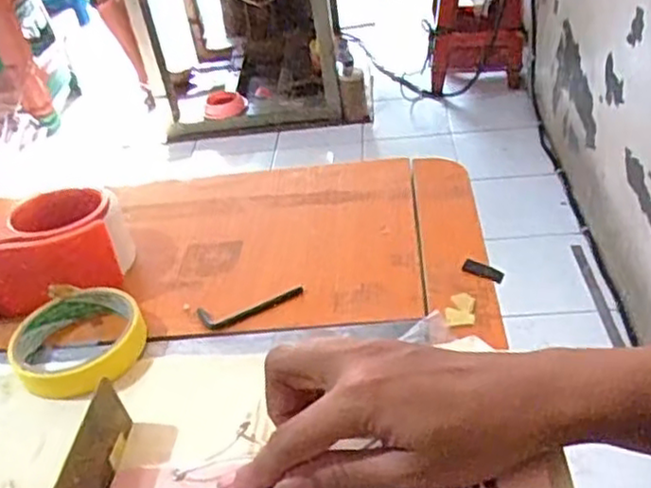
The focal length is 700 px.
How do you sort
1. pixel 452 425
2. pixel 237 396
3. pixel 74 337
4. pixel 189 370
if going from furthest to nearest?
pixel 74 337, pixel 189 370, pixel 237 396, pixel 452 425

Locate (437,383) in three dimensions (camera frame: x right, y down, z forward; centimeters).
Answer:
(5.5, 6.9, 34.2)

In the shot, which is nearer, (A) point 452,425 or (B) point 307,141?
(A) point 452,425

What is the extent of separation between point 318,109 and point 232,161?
1.375 feet

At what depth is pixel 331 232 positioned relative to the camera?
1.902 feet

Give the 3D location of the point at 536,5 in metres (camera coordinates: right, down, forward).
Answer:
(0.764, -0.868, 2.512)

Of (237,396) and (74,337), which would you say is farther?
(74,337)

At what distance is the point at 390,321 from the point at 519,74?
8.198ft

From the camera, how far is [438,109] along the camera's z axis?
2787 millimetres

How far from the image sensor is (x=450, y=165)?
649 millimetres

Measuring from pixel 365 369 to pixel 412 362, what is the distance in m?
0.024

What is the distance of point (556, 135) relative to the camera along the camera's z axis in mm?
2265

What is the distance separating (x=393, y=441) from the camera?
1.114 ft

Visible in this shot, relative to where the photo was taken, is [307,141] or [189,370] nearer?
[189,370]

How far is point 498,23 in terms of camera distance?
8.825ft

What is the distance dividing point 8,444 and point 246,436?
0.156 metres

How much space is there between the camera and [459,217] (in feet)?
1.932

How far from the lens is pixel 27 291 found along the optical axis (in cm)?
53.1

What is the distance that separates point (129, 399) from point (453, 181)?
34.0 cm

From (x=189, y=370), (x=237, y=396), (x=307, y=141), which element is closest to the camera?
(x=237, y=396)

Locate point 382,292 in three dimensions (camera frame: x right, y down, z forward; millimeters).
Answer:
(41, 35, 500)

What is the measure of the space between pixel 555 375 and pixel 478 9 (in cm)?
262.6

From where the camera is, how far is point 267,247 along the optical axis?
22.24 inches
